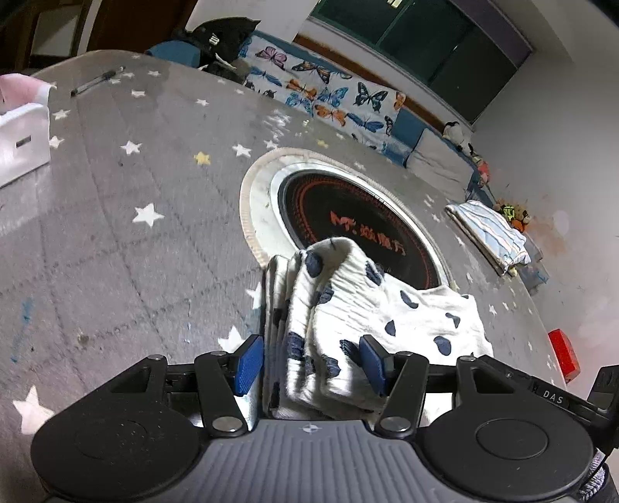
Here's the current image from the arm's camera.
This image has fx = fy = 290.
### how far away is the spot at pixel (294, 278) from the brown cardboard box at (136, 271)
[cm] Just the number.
Not in this picture.

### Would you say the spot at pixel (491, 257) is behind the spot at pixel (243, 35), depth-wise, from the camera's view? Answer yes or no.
No.

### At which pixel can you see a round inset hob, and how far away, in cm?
(348, 216), 34.4 centimeters

